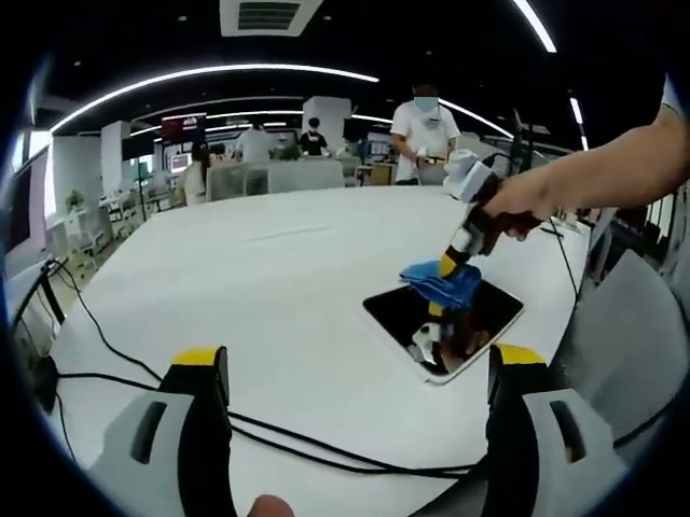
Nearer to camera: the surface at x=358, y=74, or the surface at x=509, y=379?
the surface at x=509, y=379
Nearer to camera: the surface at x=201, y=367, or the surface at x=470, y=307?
the surface at x=201, y=367
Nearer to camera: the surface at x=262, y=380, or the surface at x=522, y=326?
the surface at x=262, y=380
